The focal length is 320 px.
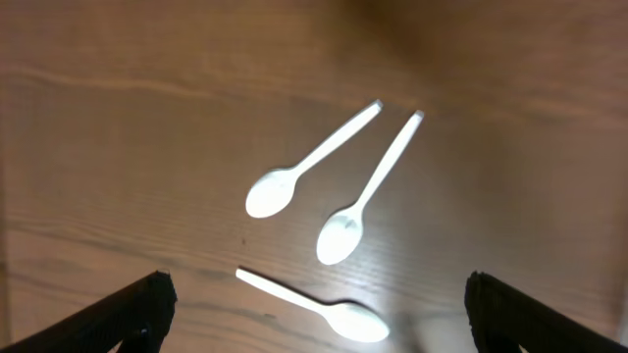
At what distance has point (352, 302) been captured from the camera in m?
0.325

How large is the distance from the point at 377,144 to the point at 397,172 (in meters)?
0.032

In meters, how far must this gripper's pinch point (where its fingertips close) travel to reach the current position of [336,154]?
0.221

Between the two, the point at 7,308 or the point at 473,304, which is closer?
the point at 473,304

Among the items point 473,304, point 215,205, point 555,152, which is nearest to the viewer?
point 473,304

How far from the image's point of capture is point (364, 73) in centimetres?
29.3

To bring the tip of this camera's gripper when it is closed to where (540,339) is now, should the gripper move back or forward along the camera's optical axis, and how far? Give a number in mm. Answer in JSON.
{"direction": "back", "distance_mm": 31}

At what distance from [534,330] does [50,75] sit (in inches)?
19.17

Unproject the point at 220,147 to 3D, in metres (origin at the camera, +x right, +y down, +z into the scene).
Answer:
(-0.101, -0.031, 0.332)

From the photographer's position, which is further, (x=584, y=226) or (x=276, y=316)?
(x=276, y=316)

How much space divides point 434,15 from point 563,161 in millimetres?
168

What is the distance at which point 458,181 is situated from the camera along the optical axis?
289 mm

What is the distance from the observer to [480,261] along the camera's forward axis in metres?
0.294

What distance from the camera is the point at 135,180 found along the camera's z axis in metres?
0.359

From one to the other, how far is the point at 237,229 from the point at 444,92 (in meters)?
0.244

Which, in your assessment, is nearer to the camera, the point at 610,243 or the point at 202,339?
the point at 610,243

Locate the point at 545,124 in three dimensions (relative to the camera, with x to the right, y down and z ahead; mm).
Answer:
(194, -45, 268)

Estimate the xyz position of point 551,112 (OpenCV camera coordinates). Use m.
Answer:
(0.199, -0.055, 0.266)

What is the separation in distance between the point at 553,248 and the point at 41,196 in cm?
56.4

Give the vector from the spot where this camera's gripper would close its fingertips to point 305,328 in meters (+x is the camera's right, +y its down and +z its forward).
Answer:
(-0.011, 0.129, 0.245)

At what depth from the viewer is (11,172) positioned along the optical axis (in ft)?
1.297

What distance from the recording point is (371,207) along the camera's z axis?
30.8 cm

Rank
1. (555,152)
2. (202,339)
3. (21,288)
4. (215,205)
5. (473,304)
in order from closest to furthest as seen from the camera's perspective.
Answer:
1. (473,304)
2. (555,152)
3. (215,205)
4. (202,339)
5. (21,288)

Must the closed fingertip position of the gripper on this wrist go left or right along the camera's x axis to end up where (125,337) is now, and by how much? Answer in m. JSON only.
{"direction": "left", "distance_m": 0.046}

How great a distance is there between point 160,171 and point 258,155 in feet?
0.386

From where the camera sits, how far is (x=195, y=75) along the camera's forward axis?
32.8 centimetres

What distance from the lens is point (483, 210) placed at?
288 mm
